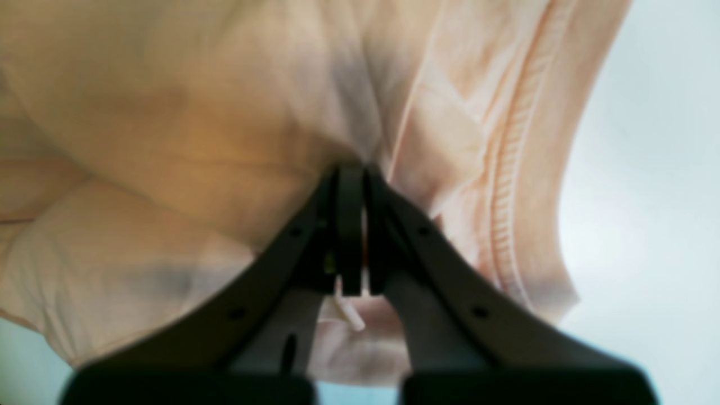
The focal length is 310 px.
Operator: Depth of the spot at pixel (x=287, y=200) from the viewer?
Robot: 110 millimeters
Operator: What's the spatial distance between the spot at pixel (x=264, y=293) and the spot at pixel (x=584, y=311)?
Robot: 133 millimeters
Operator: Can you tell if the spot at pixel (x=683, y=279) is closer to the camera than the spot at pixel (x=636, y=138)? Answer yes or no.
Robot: No
